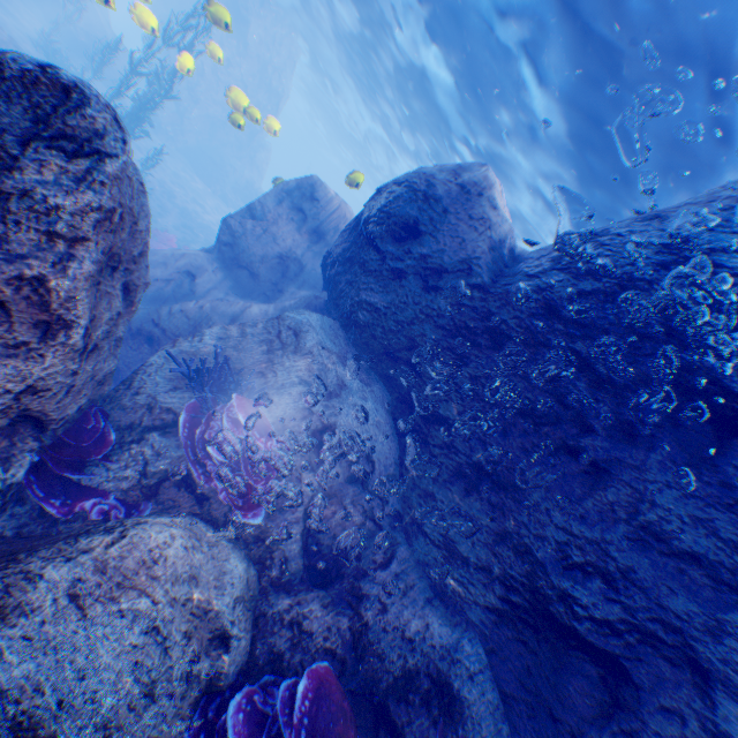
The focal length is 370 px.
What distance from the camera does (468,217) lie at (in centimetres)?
593

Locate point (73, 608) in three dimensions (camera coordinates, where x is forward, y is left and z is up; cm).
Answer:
(226, 181, -146)

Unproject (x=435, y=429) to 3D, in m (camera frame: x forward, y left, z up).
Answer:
(5.37, -0.96, -0.88)

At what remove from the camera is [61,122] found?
2.43m

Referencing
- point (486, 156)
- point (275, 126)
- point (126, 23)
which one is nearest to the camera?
point (275, 126)

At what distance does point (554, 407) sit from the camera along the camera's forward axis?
4.51m

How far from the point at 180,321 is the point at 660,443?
7.91 meters

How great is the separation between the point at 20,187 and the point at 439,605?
5188 millimetres

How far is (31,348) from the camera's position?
2.65m

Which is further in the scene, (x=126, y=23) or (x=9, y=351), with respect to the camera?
(x=126, y=23)

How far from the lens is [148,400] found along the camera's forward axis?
4.32 meters

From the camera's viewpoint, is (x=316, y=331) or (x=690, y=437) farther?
(x=316, y=331)

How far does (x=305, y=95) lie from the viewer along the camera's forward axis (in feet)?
143

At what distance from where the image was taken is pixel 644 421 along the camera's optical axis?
4.20 metres

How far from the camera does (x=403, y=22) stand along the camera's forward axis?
14164 mm

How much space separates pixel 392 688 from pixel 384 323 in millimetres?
4541

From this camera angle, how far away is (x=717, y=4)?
5.87m

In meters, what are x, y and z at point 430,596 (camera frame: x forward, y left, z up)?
(4.23, -0.71, -2.61)

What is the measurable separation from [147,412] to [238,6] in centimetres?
3430

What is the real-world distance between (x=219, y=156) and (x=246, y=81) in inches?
226

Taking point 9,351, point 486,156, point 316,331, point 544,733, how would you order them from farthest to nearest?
point 486,156 > point 316,331 > point 544,733 > point 9,351

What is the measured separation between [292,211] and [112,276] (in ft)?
25.8
